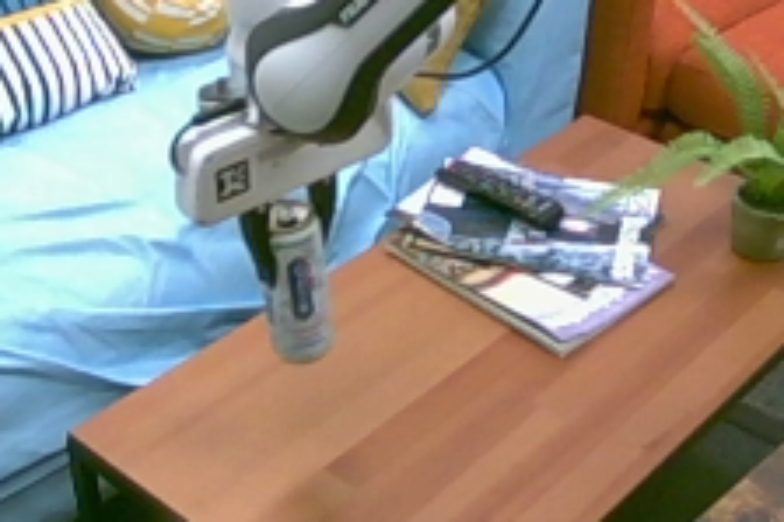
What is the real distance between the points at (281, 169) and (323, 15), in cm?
24.2
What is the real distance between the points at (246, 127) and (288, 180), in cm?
7.0
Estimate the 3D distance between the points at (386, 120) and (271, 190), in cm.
12.2
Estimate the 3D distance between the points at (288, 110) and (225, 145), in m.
0.14
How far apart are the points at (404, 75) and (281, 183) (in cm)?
20.3
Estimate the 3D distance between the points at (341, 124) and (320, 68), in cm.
4.5
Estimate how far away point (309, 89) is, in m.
0.96
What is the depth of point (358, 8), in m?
0.92
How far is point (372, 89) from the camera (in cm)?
95.4
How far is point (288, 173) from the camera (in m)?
1.17
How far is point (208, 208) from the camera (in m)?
1.14
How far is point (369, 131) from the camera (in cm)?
119.6
